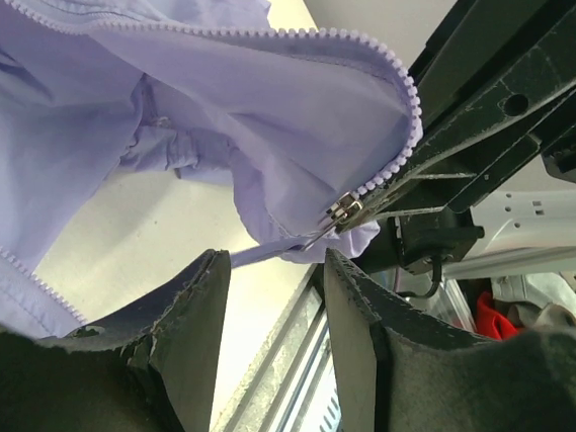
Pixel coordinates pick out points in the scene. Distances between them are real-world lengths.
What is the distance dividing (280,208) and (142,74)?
0.522 feet

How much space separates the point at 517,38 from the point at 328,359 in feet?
1.11

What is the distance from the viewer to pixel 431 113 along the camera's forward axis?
0.16 meters

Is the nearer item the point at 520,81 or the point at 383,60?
the point at 383,60

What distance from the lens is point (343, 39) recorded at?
0.401 feet

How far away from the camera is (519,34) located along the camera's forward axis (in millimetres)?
151

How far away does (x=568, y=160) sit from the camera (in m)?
0.26

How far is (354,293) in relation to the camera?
9.9cm

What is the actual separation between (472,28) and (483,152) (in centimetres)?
5.4

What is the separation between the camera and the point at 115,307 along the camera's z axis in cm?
24.3

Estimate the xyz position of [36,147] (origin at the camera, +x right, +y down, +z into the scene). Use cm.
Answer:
(-14.0, -3.9, 21.5)

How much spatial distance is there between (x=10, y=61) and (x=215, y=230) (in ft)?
0.60

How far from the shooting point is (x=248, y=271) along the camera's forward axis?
349mm

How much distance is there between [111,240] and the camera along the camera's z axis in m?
0.25

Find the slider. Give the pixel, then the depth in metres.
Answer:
(343, 209), 0.151 metres

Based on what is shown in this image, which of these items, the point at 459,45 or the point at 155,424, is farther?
the point at 459,45

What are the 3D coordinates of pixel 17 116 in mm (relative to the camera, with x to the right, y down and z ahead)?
(-147, -54, 207)

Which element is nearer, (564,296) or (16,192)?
(16,192)
